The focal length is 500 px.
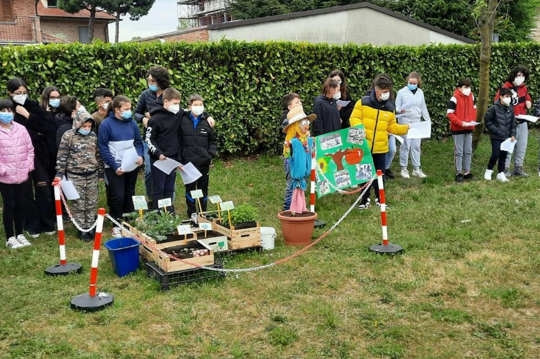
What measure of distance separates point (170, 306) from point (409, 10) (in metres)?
24.7

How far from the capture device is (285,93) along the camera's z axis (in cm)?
1213

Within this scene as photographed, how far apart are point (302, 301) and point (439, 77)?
36.6 ft

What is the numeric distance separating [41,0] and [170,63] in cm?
4109

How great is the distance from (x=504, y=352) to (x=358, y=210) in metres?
4.38

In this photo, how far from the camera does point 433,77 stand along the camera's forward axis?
46.6 ft

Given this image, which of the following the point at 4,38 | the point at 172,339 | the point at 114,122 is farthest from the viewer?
the point at 4,38

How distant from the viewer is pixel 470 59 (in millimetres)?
14919

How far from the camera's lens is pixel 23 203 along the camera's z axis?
22.7 feet

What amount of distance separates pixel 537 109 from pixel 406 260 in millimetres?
6049

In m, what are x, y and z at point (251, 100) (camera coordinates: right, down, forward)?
(-0.45, -1.87, 11.78)

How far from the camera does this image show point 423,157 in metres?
12.5

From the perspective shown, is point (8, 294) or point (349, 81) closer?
point (8, 294)

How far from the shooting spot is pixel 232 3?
30800mm

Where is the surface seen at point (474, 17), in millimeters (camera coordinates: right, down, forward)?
(4883, -3859, 11937)

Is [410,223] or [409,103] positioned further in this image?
[409,103]

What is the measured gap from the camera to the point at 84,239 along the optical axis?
7.07 m

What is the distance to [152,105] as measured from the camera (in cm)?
764

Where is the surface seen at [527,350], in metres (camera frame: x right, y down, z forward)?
(2.06, 1.37, 3.98)

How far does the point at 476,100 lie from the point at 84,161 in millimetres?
12789

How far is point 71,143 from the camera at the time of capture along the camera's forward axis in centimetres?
687

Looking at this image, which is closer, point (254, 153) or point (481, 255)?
point (481, 255)

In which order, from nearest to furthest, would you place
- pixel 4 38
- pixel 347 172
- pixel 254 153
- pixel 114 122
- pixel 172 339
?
pixel 172 339 → pixel 114 122 → pixel 347 172 → pixel 254 153 → pixel 4 38
